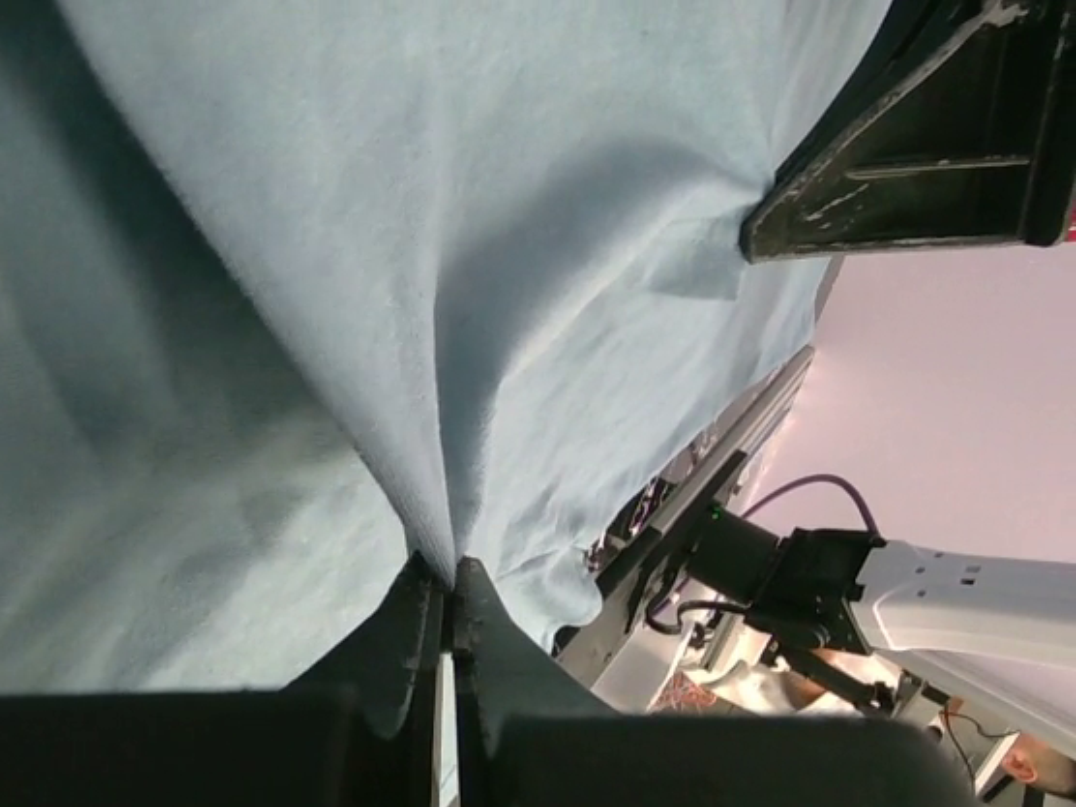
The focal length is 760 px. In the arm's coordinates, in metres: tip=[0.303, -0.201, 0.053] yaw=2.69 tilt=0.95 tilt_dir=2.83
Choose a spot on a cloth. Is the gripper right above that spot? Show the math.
Cloth: pixel (415, 240)
Going straight down, the gripper lands at: (297, 478)
Gap right in the image ~ 0.031 m
Gap up in the image ~ 0.047 m
Image right, in the arm's axes = (cos(yaw), sin(yaw)) = (cos(2.69), sin(2.69)) = (-0.900, 0.436)
Image up, in the arm's axes = (-sin(yaw), cos(yaw)) = (-0.436, -0.900)
Move = gap right * image right + gap up * image up = 0.031 * (-0.900, 0.436) + 0.047 * (-0.436, -0.900) = (-0.048, -0.029) m
Target = tip + move = (0.303, -0.201) + (-0.048, -0.029) = (0.255, -0.230) m
Length of the move = sqrt((-0.048)**2 + (-0.029)**2) = 0.056 m
Lined up (within 0.02 m)? 0.056 >= 0.02, so no
